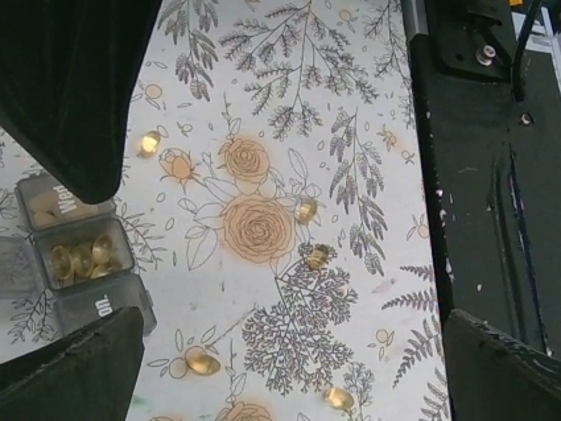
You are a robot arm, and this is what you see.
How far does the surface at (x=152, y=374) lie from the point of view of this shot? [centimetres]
Roughly 24.0 cm
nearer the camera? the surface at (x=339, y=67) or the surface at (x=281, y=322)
The surface at (x=281, y=322)
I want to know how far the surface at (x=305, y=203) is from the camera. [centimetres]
Roughly 29.8 cm
